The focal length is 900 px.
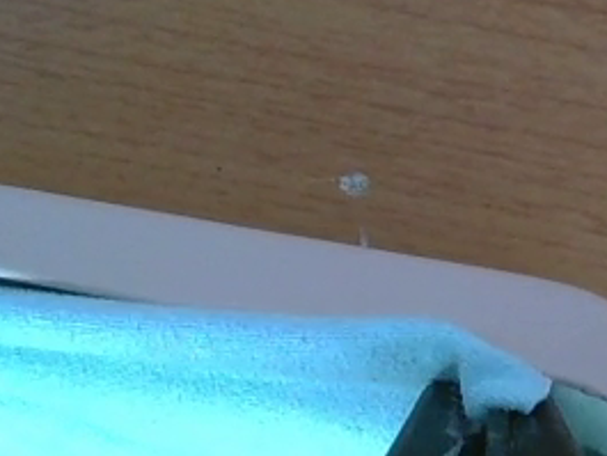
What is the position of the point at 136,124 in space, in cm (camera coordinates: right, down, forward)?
(-2.7, -1.7, 15.2)

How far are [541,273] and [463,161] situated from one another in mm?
21

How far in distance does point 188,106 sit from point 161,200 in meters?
0.016

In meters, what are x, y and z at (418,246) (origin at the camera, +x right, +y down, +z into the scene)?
(0.018, 0.003, 0.140)

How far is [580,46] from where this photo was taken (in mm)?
124

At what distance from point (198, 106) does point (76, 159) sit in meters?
0.024

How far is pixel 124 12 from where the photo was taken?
0.148 meters

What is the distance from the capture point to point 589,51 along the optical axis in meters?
0.123

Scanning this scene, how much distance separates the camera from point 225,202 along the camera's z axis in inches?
5.90

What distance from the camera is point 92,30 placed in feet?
0.495

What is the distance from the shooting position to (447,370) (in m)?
0.099

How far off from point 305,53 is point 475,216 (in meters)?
0.036

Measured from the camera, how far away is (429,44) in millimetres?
132

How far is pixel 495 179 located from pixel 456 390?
50 millimetres

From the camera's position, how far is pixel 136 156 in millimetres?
154

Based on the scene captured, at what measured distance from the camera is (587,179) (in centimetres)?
12.8

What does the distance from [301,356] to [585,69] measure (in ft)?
0.188

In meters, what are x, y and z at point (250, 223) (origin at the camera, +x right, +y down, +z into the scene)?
(-0.008, -0.001, 0.149)
